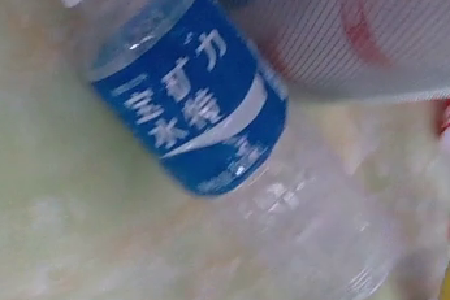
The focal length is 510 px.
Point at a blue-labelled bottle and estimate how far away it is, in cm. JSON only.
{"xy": [164, 57], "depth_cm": 18.4}
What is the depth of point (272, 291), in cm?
27.4
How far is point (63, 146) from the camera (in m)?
0.21
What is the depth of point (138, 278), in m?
0.23
